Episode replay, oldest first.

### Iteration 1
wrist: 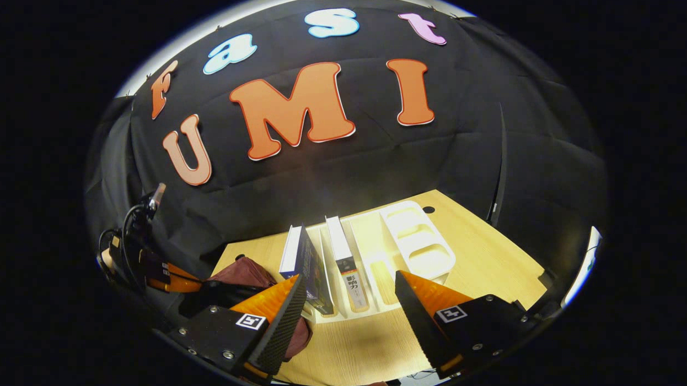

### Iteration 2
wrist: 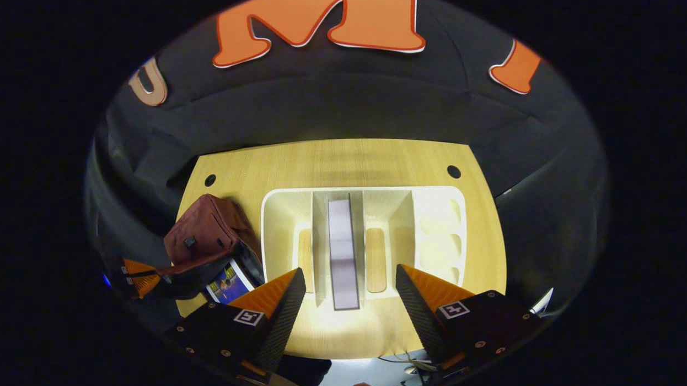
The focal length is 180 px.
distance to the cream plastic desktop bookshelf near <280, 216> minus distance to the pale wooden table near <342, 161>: -20cm
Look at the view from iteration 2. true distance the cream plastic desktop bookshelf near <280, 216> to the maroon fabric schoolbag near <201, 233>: 24cm
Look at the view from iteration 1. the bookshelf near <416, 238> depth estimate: 38cm
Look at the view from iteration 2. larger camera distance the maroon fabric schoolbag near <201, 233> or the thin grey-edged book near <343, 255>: The maroon fabric schoolbag
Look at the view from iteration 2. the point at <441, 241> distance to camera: 27cm
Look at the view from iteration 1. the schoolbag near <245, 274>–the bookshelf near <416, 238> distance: 48cm
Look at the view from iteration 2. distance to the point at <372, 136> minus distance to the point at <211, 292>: 25cm
